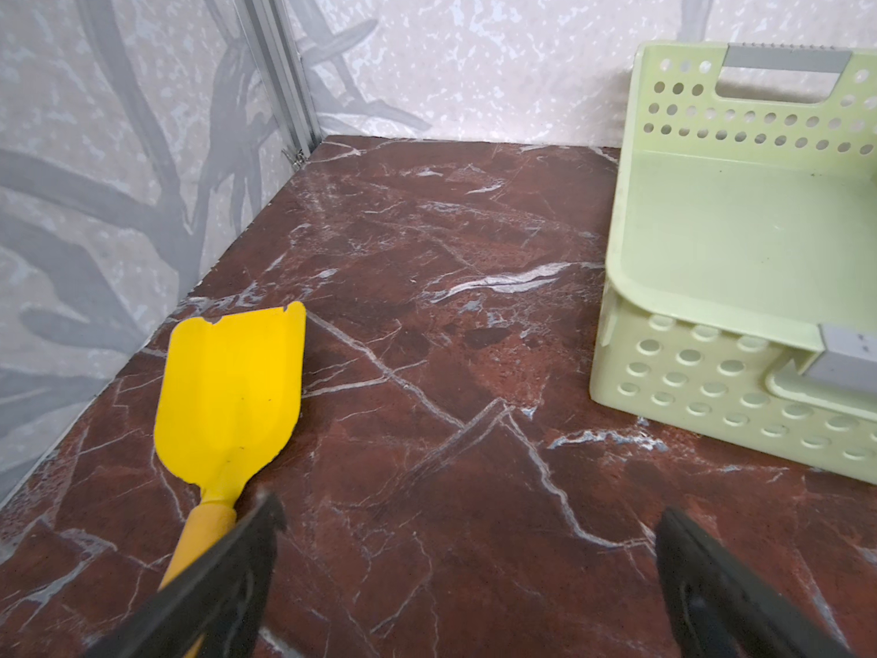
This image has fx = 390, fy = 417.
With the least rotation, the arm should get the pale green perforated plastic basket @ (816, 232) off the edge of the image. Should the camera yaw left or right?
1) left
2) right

1

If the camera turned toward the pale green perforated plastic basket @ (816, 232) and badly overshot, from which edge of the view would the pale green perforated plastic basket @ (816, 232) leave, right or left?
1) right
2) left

2

